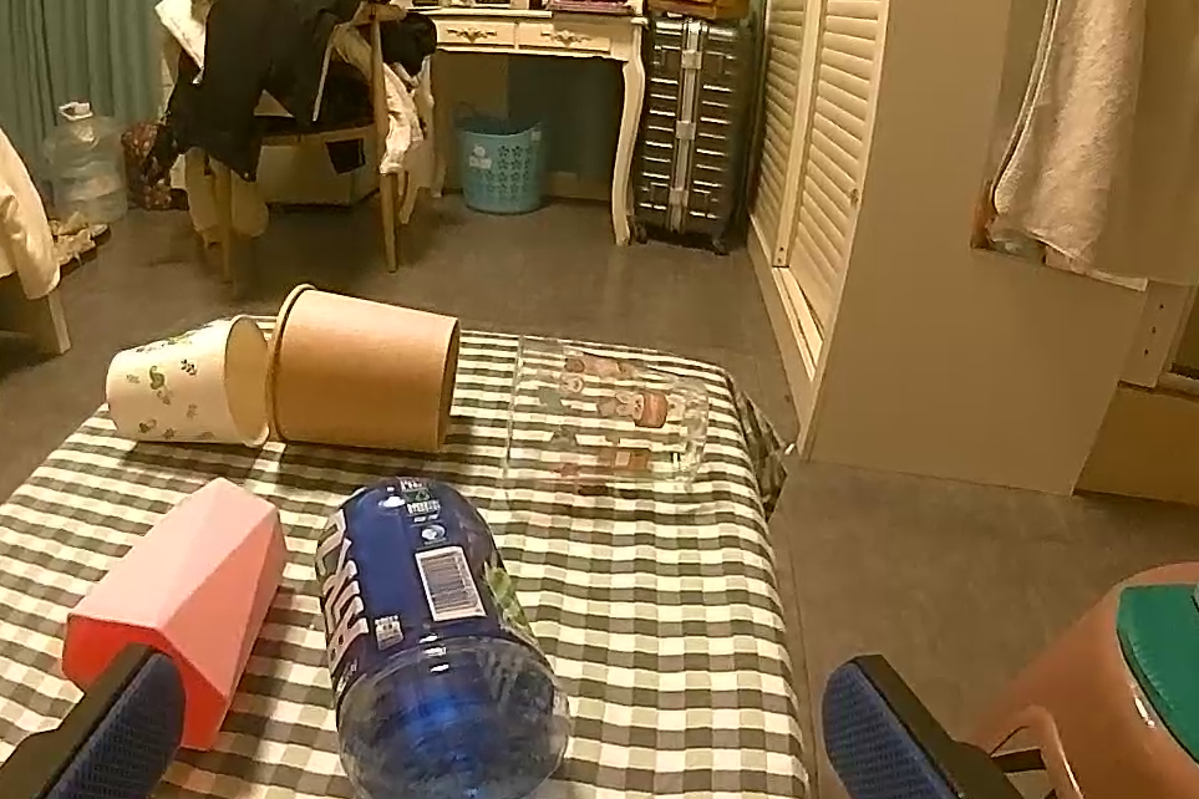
1. Could you estimate how far the green-topped stool at (1133, 717) is from the camera in cm?
Roughly 30.7 cm.
2. For a two-finger grasp, how wide is the brown paper cup at (359, 369) in cm?
roughly 9.1 cm
3. please estimate depth for the brown paper cup at (359, 369)
In cm, please.
I'd estimate 37.2 cm.
